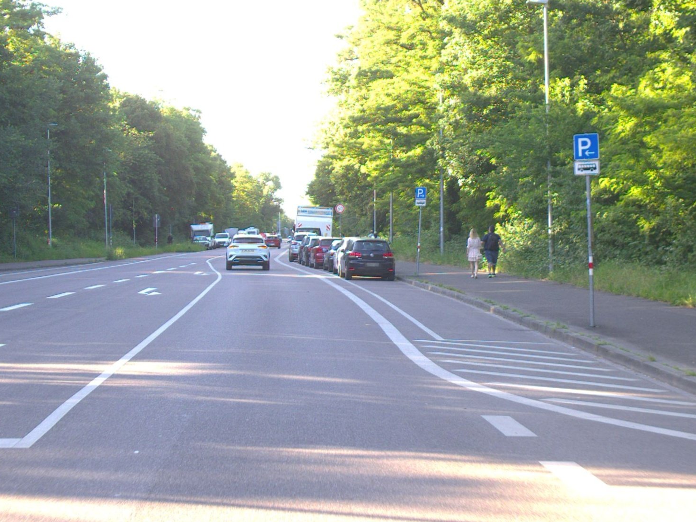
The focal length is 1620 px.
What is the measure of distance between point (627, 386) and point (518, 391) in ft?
5.12

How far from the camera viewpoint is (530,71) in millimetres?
56310

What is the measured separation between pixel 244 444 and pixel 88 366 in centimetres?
663

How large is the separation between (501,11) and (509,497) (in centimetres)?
5547

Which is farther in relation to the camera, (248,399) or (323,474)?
(248,399)

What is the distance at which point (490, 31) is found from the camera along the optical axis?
6406 centimetres

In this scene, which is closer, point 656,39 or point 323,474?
point 323,474

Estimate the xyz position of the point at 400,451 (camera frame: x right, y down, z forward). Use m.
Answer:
(0.37, 1.35, 11.57)

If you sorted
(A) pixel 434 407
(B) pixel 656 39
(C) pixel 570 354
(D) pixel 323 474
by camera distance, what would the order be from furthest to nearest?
(B) pixel 656 39
(C) pixel 570 354
(A) pixel 434 407
(D) pixel 323 474

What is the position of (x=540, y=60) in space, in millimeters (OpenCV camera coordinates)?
(6609, -6860, 55984)

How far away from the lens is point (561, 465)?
11.1 meters

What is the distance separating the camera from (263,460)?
11.0 metres

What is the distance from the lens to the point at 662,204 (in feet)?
138

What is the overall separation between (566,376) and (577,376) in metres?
0.15

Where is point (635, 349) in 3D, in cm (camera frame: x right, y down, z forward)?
(385, 119, 2183)

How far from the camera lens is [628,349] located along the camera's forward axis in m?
21.9

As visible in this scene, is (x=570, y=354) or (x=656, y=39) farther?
(x=656, y=39)

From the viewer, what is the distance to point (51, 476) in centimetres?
1008

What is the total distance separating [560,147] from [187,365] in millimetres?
34138

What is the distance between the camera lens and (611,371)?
19904mm

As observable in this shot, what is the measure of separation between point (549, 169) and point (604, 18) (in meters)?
7.96

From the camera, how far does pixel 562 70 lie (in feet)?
181

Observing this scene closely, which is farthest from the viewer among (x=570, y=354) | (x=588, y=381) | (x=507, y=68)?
(x=507, y=68)
